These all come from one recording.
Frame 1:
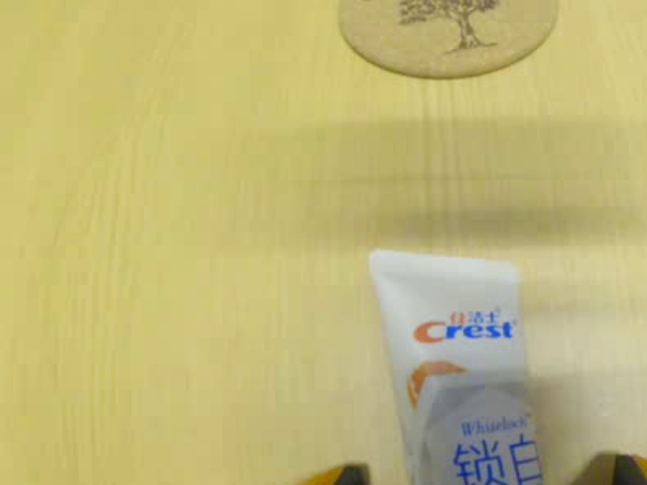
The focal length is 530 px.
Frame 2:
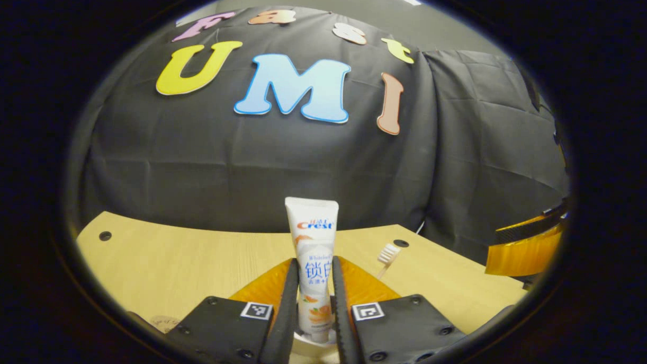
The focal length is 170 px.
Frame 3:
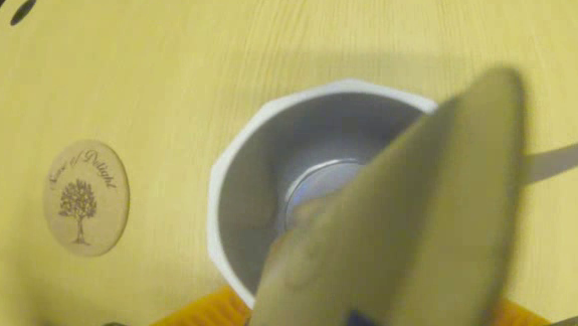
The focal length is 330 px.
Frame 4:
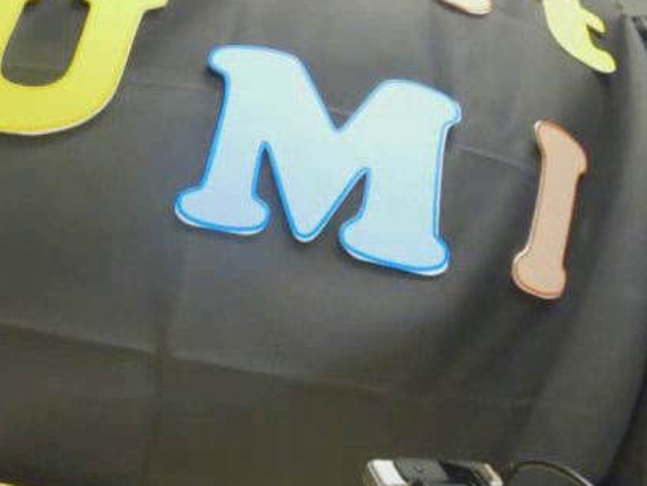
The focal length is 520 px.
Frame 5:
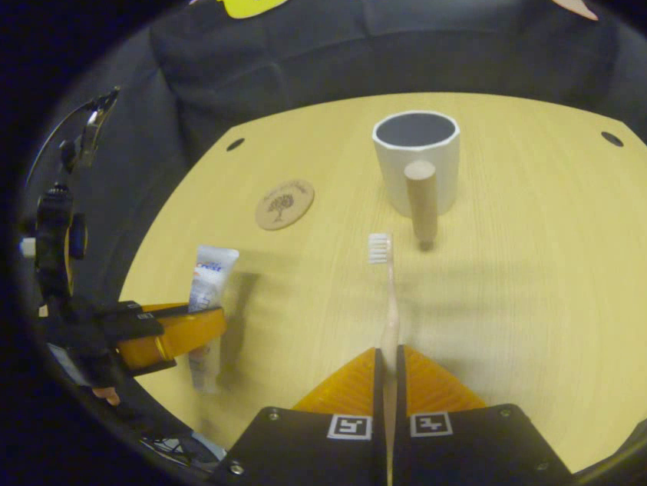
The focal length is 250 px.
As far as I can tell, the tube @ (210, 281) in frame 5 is twenty-one centimetres from the camera.
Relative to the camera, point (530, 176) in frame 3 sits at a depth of sixteen centimetres.
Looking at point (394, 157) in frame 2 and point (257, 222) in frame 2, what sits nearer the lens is point (257, 222) in frame 2.
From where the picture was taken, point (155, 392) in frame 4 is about sixty-nine centimetres away.
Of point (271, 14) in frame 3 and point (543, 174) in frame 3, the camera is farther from point (271, 14) in frame 3.
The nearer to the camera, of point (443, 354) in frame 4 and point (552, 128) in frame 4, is point (443, 354) in frame 4.
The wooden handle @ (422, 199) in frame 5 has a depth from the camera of sixteen centimetres.
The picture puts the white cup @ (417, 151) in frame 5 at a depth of seventeen centimetres.
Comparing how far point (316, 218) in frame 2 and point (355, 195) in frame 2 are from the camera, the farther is point (355, 195) in frame 2.
